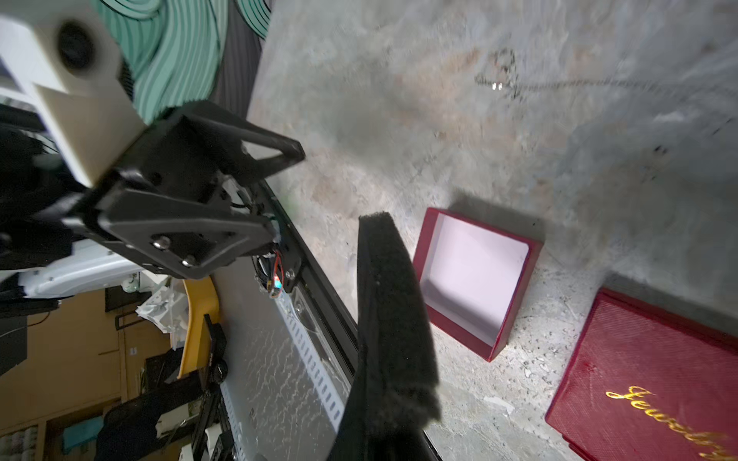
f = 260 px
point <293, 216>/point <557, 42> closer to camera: Point <557, 42>.
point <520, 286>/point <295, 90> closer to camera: Point <520, 286>.
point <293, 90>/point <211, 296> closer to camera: Point <293, 90>.
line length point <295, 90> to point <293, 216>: 18.7 cm.
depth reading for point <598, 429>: 14.6 cm.
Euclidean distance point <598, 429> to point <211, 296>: 70.9 cm.
